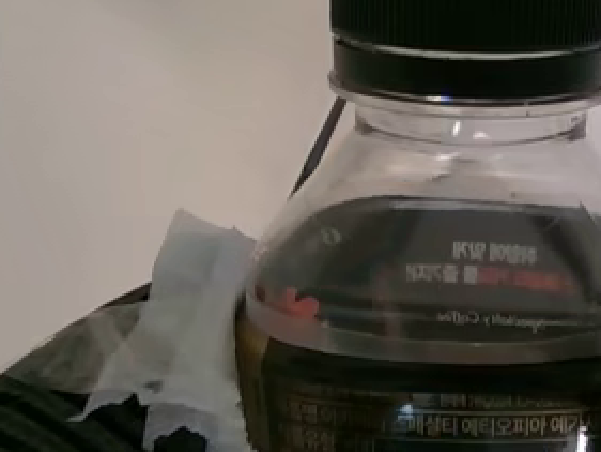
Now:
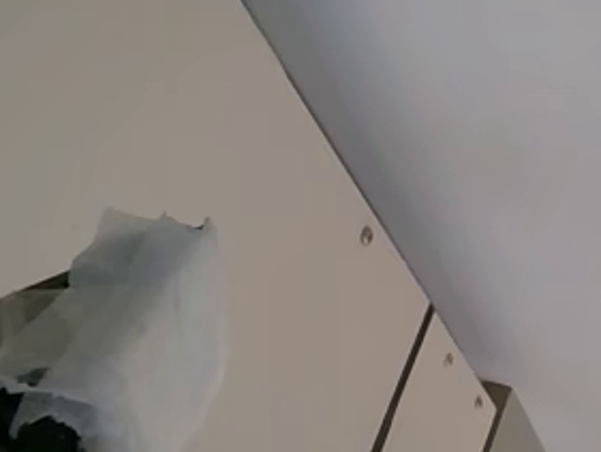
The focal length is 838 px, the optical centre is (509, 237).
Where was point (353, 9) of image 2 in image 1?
out of view
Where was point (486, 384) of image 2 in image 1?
hidden
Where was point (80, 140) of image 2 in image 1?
out of view
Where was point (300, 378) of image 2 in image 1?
out of view
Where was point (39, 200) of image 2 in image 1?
out of view
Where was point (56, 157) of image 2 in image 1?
out of view
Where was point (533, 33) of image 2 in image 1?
out of view
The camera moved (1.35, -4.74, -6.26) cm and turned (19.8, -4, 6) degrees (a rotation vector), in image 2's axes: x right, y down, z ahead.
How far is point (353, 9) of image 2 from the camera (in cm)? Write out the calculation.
Same point in image 1: out of view, so can't triangulate
Depth by eye ≈ 49.8 cm
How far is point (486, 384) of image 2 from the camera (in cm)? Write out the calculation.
Same point in image 1: hidden, so can't triangulate
Depth by eye ≈ 104.6 cm
